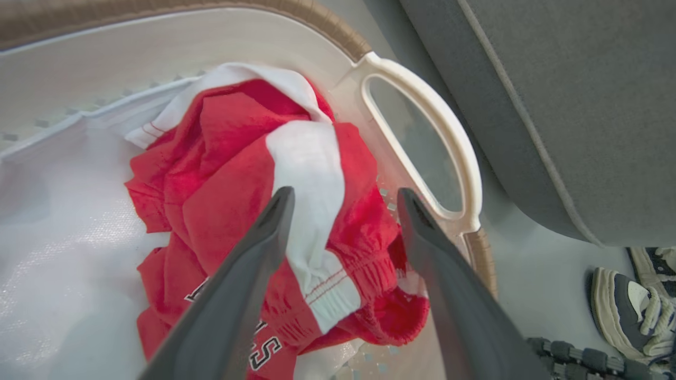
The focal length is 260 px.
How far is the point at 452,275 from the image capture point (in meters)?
0.07

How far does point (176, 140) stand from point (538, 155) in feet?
1.12

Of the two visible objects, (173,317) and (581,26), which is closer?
(173,317)

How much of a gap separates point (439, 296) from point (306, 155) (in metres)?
0.08

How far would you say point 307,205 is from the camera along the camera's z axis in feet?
0.38

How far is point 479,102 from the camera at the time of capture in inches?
12.54

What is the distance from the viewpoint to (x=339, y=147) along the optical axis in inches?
5.08

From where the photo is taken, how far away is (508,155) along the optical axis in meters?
0.32

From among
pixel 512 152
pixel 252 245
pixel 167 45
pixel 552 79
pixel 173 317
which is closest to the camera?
pixel 252 245

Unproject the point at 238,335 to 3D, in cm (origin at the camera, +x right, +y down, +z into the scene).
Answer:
(-2.4, 3.7, 6.0)

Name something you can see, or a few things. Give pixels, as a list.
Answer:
- shoe [628, 306]

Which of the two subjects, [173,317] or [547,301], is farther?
[547,301]

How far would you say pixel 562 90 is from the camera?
235 mm

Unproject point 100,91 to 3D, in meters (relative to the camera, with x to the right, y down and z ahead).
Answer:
(-0.108, -0.041, 0.112)

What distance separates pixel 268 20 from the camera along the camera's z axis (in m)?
0.12

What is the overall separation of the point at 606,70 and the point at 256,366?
34.4cm

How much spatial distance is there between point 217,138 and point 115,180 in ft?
0.25

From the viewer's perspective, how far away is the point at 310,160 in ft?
0.41
